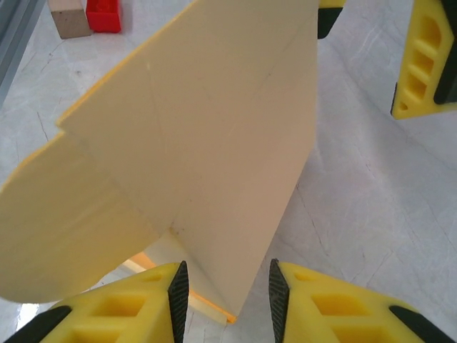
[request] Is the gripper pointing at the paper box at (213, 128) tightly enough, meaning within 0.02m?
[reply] no
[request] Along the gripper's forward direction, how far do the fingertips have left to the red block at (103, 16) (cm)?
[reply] 25.9cm
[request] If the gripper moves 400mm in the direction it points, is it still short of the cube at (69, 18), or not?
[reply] no
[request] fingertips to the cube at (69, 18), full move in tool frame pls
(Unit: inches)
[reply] 6.2in to the left; 3.5in up; 9.7in forward
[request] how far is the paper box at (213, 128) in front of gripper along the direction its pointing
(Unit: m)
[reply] 0.021m
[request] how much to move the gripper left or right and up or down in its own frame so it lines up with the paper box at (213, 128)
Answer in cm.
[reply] 0.5cm to the left; 4.5cm up
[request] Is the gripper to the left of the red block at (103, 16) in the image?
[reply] no
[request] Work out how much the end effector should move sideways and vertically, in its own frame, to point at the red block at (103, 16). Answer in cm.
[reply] 12.8cm to the left; 9.0cm up
